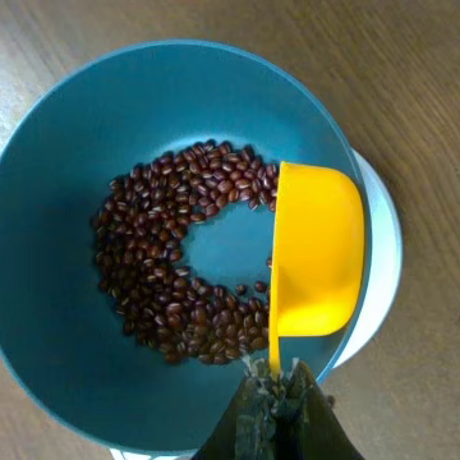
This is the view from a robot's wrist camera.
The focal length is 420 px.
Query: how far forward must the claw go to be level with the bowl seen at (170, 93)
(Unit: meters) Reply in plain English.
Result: About 0.144 meters along the axis.
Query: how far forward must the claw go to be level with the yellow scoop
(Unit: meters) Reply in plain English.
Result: About 0.051 meters along the axis.
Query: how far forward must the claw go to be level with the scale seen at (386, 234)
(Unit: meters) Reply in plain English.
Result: About 0.131 meters along the axis.
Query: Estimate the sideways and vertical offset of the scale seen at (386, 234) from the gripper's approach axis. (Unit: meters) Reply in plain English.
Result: Shift 0.054 meters right and 0.024 meters down.
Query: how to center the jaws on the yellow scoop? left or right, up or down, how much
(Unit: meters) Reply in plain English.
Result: About 0.011 meters right and 0.008 meters up.
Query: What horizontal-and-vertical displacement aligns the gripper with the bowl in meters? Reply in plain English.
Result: Jog 0.058 meters left and 0.047 meters up.
